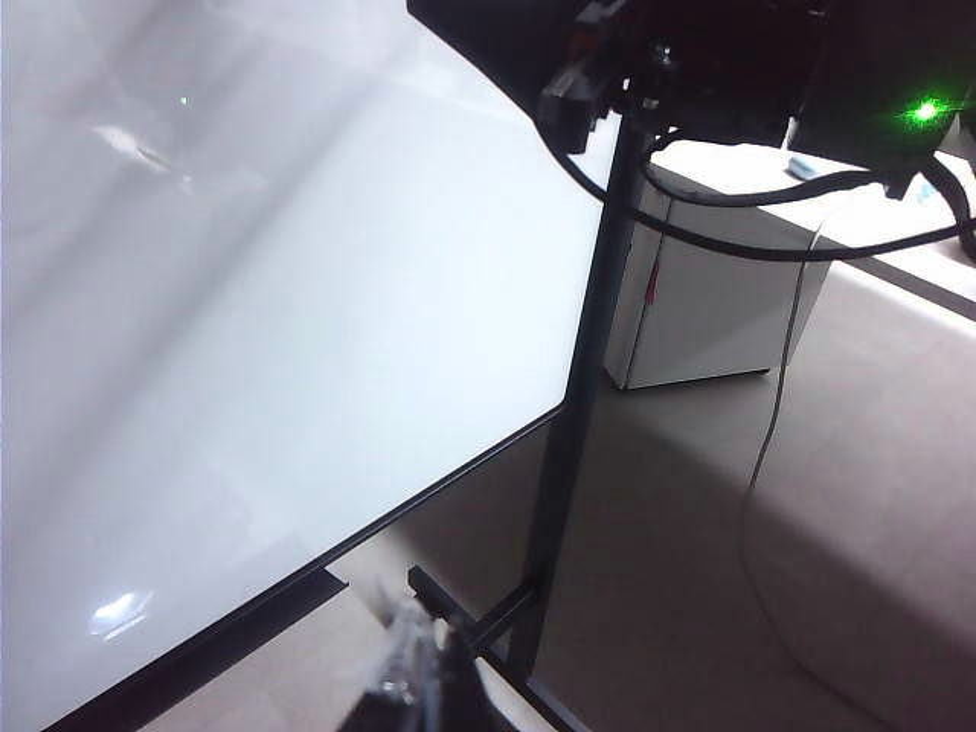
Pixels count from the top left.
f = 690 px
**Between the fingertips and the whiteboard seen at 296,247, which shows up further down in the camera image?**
the fingertips

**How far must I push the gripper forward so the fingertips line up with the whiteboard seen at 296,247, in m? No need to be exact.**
0.33

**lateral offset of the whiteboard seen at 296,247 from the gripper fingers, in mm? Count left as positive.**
114

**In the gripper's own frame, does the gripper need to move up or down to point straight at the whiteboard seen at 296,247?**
down

